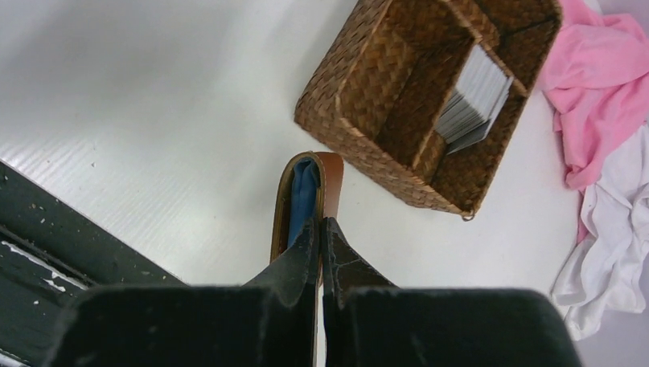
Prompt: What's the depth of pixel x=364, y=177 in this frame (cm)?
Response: Approx. 37.1 centimetres.

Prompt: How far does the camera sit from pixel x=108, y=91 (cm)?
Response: Approx. 25.9 centimetres.

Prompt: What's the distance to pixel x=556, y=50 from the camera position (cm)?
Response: Approx. 46.6 centimetres.

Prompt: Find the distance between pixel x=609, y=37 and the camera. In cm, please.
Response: Approx. 50.7 centimetres.

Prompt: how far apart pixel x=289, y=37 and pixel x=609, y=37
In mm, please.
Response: Approx. 494 millimetres.

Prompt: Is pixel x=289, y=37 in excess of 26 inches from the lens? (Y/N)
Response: N.

